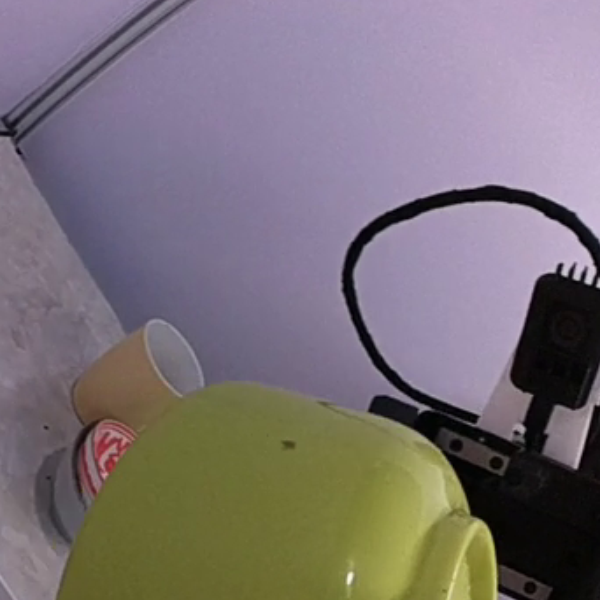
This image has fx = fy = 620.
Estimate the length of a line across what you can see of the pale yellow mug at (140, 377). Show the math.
Real size ~ 12.0 cm
Edge pixels: (82, 419), (188, 345)
Size in the image = sqrt((188 - 82)**2 + (419 - 345)**2) = 129 px
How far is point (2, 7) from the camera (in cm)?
49.7
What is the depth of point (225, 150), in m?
0.698
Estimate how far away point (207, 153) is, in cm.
70.4
